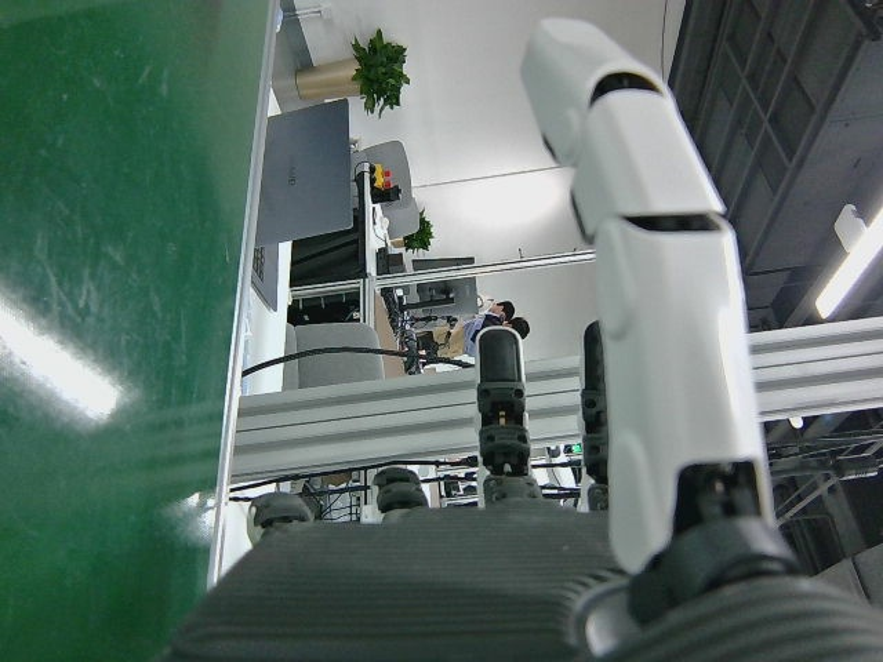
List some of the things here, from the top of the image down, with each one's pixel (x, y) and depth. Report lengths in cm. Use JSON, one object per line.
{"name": "gray laptop", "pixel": [306, 177], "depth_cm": 115.5}
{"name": "white tube light", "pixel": [43, 362], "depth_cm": 18.3}
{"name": "aluminum profile beam", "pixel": [824, 368], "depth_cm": 45.4}

